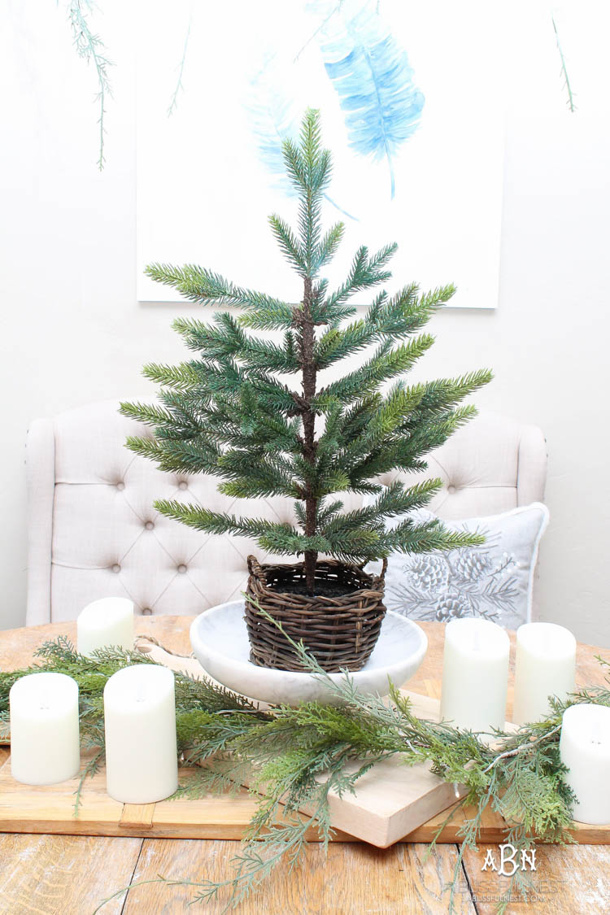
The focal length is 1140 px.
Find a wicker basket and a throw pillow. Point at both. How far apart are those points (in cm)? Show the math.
Wicker basket: pixel (315, 616), depth ≈ 129.3 cm
Throw pillow: pixel (470, 570), depth ≈ 233.7 cm
Gap in the image plane ≈ 33.3 cm
Depth gap = 233.7 - 129.3 = 104.4 cm
Total distance = √(gap in the image plane² + depth gap²) = √(33.3² + 104.4²) = 109.6 cm
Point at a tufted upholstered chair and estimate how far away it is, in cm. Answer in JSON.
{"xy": [191, 562], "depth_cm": 263.9}
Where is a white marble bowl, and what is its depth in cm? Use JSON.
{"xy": [289, 685], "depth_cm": 127.3}
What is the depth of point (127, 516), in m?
2.624
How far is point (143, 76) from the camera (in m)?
2.674
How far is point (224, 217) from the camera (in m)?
2.738
